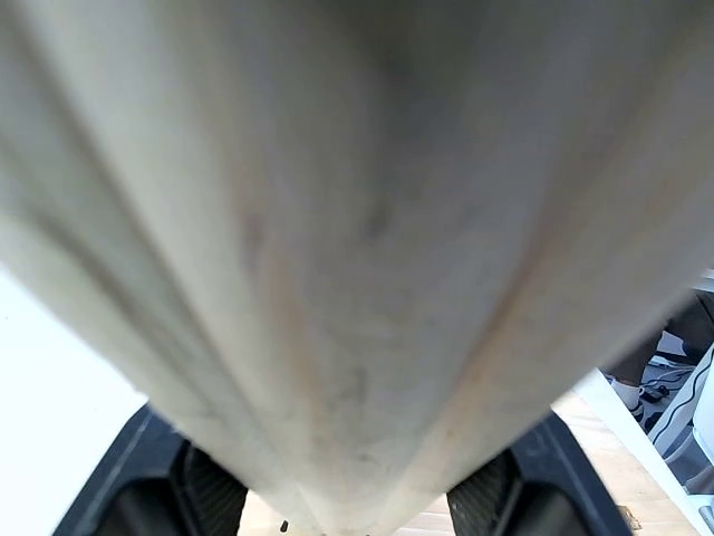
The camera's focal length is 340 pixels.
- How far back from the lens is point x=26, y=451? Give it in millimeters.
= 188
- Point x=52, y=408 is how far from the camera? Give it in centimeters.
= 22
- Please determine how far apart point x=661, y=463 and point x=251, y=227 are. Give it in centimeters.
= 35
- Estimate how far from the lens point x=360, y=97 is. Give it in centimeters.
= 3
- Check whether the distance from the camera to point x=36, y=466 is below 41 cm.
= Yes.
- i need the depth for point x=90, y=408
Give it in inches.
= 9
